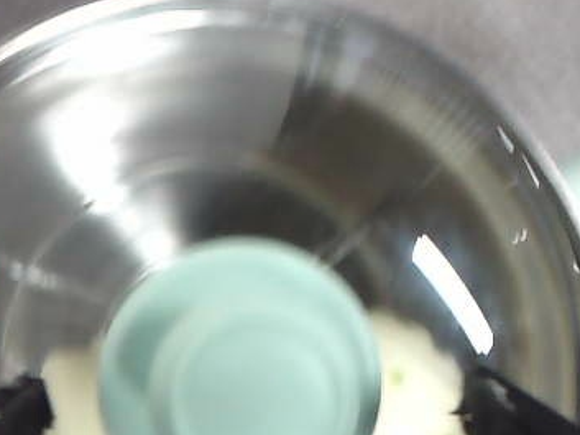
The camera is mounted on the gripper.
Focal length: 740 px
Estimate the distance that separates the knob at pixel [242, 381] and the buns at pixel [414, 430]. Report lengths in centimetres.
8.5
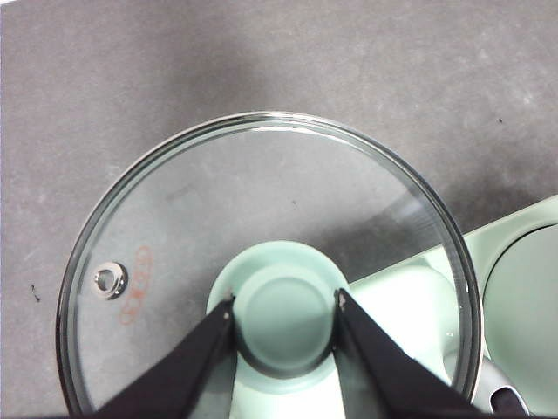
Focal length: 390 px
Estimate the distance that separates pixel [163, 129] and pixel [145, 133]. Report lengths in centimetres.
1.7
